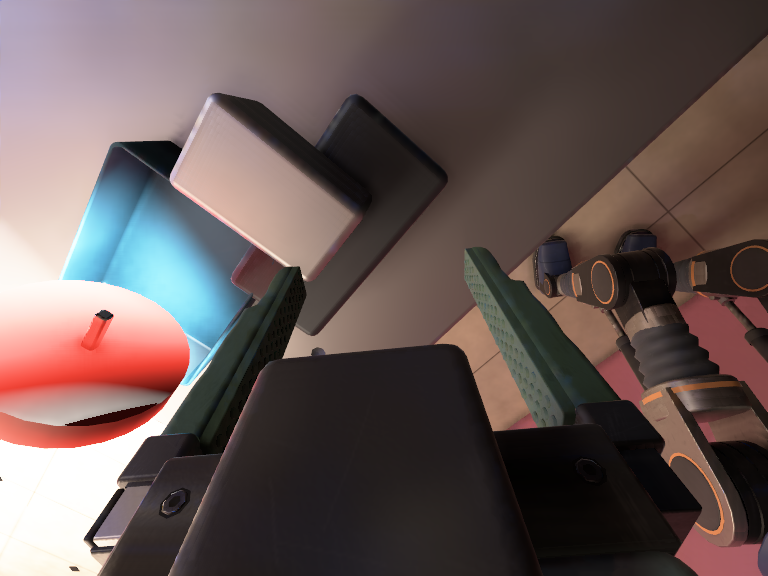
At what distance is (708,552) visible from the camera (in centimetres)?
74.8

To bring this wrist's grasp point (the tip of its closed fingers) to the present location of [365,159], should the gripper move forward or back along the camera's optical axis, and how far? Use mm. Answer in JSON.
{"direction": "forward", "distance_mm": 64}

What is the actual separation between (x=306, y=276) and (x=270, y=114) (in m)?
0.104

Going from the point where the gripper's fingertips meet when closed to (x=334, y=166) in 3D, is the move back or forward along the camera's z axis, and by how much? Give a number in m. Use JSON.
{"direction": "forward", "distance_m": 0.054}

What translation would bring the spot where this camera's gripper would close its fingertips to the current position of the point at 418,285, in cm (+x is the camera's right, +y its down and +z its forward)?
(3.5, 0.5, 16.6)

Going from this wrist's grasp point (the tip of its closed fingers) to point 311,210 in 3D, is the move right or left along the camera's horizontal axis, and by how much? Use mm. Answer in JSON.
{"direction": "left", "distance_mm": 40}

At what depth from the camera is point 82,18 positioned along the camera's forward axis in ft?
0.853

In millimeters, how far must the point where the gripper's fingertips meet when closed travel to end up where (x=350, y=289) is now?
111

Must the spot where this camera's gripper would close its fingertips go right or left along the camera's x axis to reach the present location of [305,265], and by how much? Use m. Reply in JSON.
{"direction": "left", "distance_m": 0.047}

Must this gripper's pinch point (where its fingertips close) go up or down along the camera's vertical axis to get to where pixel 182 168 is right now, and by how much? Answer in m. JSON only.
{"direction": "up", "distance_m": 0.058}

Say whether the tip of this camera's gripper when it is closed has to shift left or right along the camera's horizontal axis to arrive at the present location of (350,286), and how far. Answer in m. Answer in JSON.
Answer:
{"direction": "left", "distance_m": 0.027}

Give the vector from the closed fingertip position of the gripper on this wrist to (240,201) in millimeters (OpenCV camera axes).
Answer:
(-81, -41, 21)

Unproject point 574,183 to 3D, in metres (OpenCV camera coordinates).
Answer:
(0.162, -0.089, 0.285)

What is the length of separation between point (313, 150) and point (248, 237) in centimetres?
7.0

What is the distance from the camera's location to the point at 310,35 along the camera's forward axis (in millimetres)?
255

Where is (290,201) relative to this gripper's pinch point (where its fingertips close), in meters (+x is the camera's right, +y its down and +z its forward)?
(-0.052, -0.040, 0.019)

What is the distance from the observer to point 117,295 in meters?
0.263

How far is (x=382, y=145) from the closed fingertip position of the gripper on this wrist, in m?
0.107

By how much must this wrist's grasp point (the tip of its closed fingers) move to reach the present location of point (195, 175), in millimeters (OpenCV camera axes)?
(-104, -54, 17)

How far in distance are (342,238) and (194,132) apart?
9.4 centimetres
